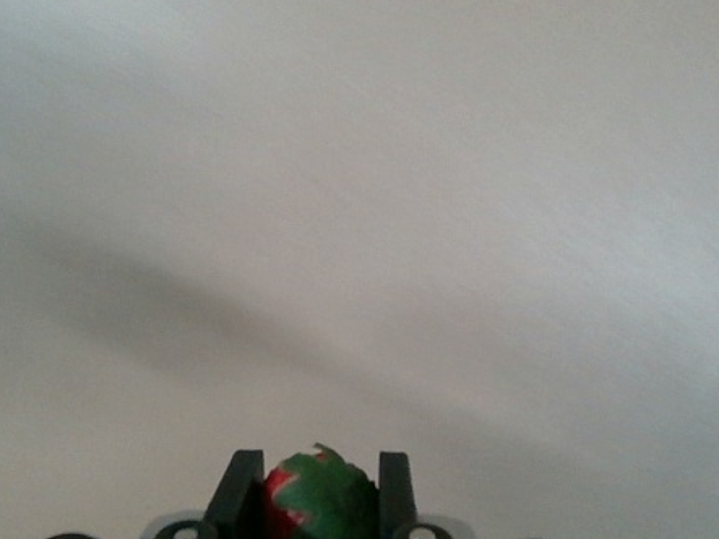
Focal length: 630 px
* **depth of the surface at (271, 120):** 25.0 cm.
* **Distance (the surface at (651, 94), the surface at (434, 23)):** 9.2 cm.
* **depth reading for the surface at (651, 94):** 25.0 cm.
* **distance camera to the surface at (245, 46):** 24.6 cm.
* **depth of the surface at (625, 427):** 27.1 cm.
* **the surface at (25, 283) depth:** 25.8 cm.
